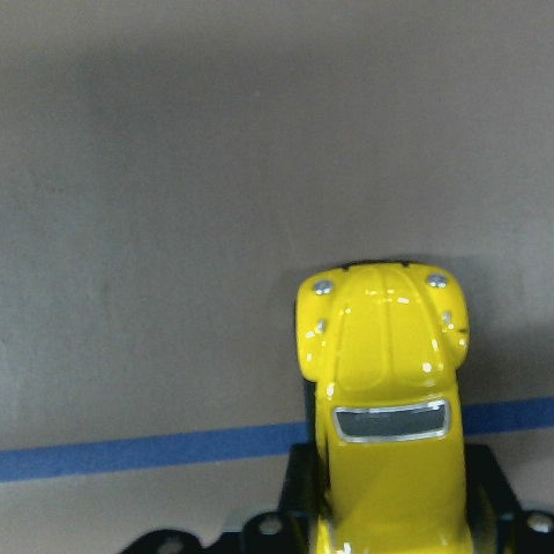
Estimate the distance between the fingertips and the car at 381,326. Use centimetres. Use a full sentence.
Distance from the claw tips to the car at 381,326 is estimated at 5 centimetres.

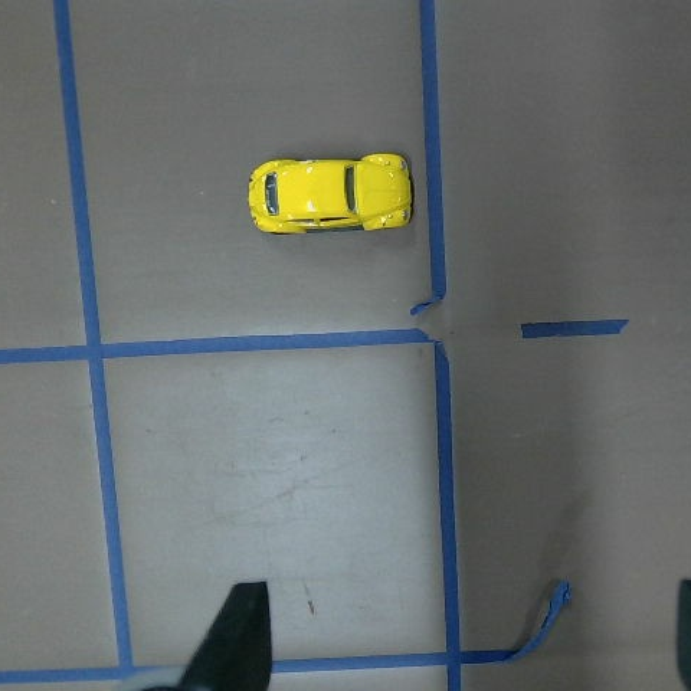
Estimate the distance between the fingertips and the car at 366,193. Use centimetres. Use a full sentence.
Distance from the claw tips to the car at 366,193 is estimated at 31 centimetres.

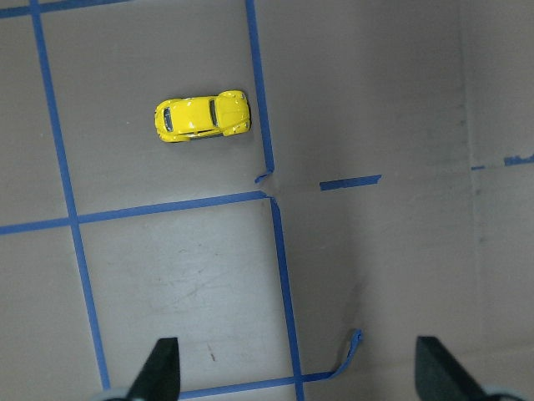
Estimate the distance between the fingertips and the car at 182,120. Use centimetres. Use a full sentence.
Distance from the claw tips to the car at 182,120 is estimated at 31 centimetres.

